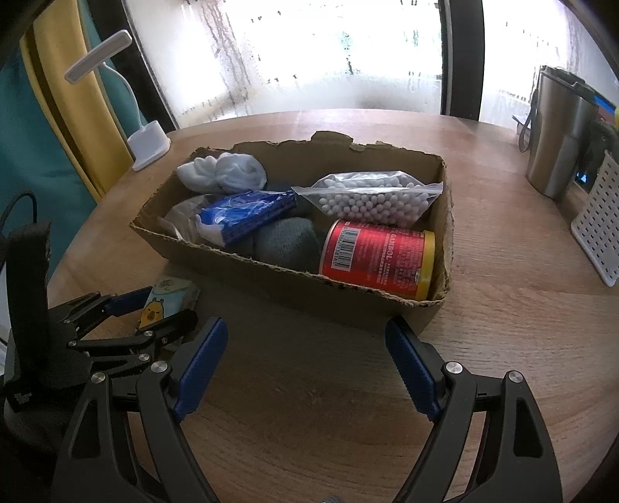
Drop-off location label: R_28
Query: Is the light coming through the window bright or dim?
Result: It's bright, with the window panes looking nearly white.
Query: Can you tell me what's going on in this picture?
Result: Black gripper fingers with blue pads reach over a wooden table toward a container of assorted items, with a lamp and a metal pitcher-like vessel near the window behind.
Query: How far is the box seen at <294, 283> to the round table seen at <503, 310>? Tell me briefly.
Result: It comes to 0.165 m.
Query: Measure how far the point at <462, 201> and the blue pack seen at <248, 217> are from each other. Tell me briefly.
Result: Roughly 0.212 m.
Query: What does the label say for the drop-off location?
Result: The drop-off location is labeled R_28.
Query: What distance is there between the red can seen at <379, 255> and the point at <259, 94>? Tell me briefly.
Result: About 0.537 m, straight-line.
